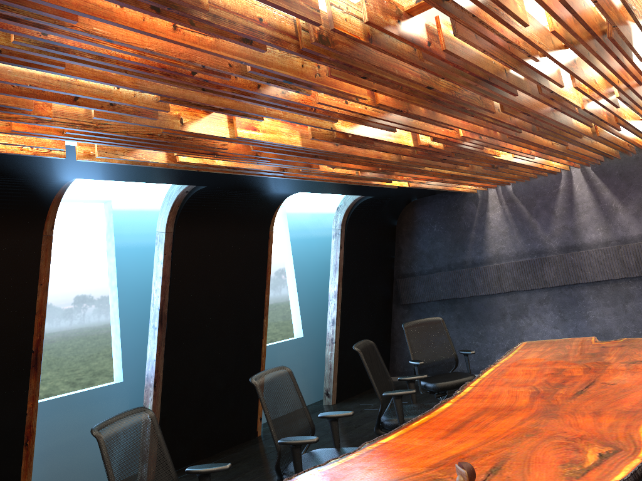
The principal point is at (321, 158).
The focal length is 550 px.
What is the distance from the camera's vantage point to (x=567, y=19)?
2919 mm

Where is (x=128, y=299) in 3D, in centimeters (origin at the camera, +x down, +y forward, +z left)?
(178, 695, 244)

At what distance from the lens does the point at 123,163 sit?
421 cm

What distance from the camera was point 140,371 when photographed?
682 cm

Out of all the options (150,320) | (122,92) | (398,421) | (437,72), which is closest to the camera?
(122,92)

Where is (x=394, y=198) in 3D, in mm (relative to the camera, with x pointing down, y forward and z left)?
(668, 9144, -1225)

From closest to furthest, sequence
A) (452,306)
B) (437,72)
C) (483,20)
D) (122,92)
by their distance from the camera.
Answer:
(483,20), (122,92), (437,72), (452,306)

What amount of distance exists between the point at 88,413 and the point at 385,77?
5400 millimetres

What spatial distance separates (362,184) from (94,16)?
4.82 m

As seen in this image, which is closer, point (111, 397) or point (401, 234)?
point (111, 397)

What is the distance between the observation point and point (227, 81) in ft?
9.84

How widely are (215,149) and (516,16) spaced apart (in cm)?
242

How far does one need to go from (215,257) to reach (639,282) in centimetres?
573

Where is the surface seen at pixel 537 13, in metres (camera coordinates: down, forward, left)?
(-1.11, 4.23, -1.66)

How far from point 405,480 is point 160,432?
1.65 m

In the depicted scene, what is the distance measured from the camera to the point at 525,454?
2751 mm

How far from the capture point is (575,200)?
8.15 metres

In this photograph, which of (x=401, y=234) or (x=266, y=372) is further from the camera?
(x=401, y=234)

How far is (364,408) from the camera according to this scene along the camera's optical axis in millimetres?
7997

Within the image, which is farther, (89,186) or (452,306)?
(452,306)

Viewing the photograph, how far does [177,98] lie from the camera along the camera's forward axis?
307 centimetres

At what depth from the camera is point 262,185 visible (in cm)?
641

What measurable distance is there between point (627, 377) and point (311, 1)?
3.59 m
